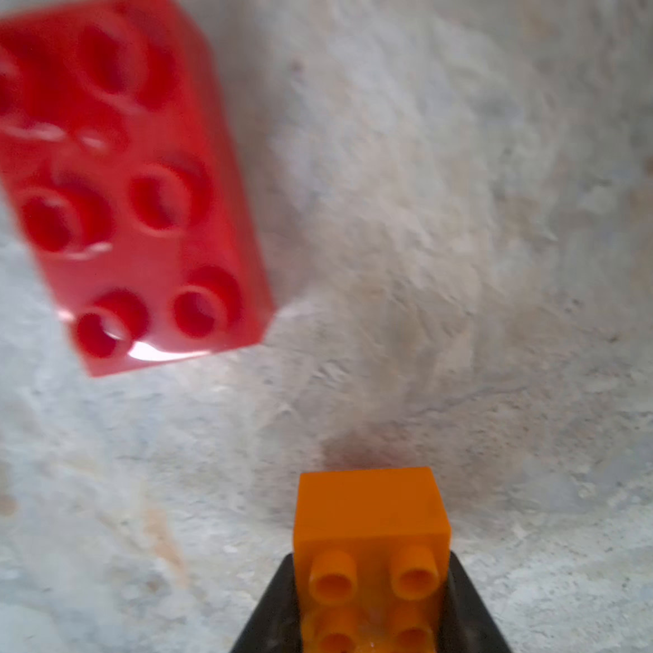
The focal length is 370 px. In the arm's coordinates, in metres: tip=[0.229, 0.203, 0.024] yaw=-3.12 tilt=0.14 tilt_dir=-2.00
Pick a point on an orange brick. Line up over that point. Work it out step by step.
Orange brick: pixel (370, 517)
Spot straight below the gripper: (366, 568)
Offset right in the image ≈ 0.000 m
Offset up in the image ≈ 0.023 m
Image right, in the arm's axes = (cos(yaw), sin(yaw)) = (cos(-3.12), sin(-3.12)) = (-1.000, -0.022)
Image up, in the arm's axes = (-sin(yaw), cos(yaw)) = (0.022, -1.000)
Move = offset right × image right + offset up × image up = 0.000 × (-1.000, -0.022) + 0.023 × (0.022, -1.000) = (0.001, -0.023) m
Goal = tip + move = (0.229, 0.203) + (0.001, -0.023) = (0.230, 0.180) m
Length of the move = √(0.001² + (-0.023)²) = 0.023 m
Lined up to begin with (within 0.02 m)? 0.023 ≥ 0.02, so no
